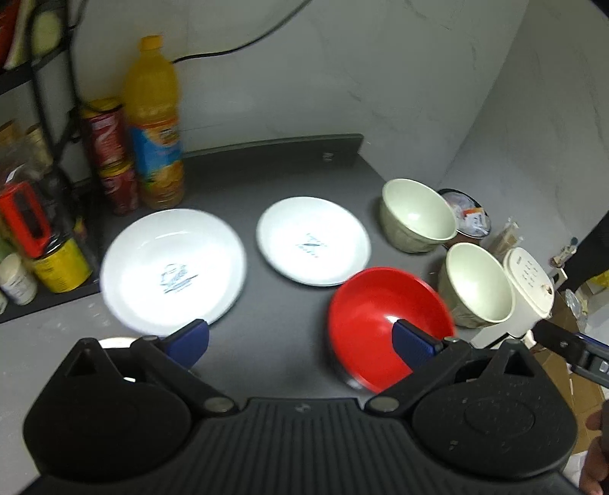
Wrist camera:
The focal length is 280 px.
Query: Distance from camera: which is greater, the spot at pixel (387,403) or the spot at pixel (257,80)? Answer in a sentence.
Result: For the spot at pixel (387,403) versus the spot at pixel (257,80), the deeper object is the spot at pixel (257,80).
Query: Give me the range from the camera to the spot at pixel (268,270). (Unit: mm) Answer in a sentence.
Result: In camera coordinates, the spot at pixel (268,270) has a depth of 395 mm.
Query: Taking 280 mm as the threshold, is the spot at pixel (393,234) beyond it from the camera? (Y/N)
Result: Y
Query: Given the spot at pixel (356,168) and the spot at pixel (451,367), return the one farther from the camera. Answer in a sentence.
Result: Comparing the spot at pixel (451,367) and the spot at pixel (356,168), the more distant object is the spot at pixel (356,168).
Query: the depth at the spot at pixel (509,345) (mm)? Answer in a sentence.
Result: The depth of the spot at pixel (509,345) is 79 mm.
